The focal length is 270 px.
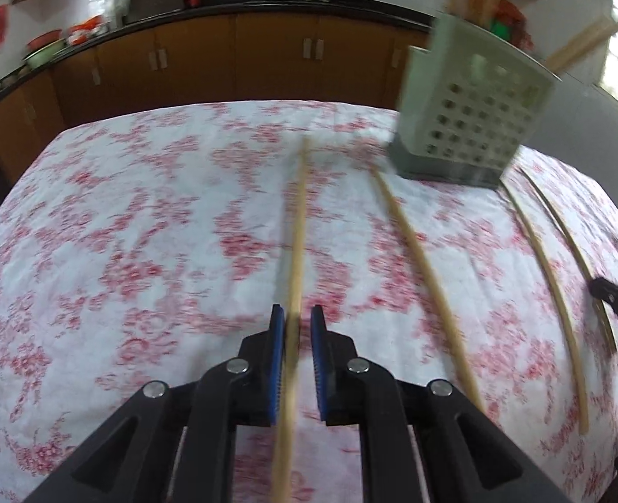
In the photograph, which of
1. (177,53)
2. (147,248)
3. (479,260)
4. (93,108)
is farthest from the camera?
(93,108)

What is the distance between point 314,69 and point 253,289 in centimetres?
129.0

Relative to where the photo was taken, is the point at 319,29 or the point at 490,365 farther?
the point at 319,29

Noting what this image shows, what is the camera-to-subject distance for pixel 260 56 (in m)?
0.999

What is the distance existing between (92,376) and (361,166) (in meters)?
0.238

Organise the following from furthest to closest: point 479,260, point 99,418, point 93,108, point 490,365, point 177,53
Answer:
point 93,108
point 177,53
point 479,260
point 490,365
point 99,418

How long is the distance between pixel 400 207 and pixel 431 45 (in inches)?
4.88

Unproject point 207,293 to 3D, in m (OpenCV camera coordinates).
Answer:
(-0.052, 0.022, 0.132)

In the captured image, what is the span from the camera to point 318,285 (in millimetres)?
142

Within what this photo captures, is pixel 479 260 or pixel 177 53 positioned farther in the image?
pixel 177 53

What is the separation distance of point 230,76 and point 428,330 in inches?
53.00

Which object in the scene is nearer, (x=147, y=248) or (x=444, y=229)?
(x=147, y=248)

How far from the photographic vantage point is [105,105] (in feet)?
3.328

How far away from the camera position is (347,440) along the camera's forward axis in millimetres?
95

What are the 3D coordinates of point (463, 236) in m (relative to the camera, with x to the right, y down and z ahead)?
(0.114, -0.011, 0.178)

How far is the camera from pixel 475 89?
14.4cm

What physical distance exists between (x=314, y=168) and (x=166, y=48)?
1.293 meters

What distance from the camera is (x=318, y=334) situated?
94mm

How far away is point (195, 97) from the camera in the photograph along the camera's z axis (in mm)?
1117

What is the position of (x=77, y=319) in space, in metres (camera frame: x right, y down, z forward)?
(-0.131, 0.039, 0.109)

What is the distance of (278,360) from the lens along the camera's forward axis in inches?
3.13

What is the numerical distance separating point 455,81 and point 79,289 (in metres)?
0.282

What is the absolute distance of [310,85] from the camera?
1.143 m
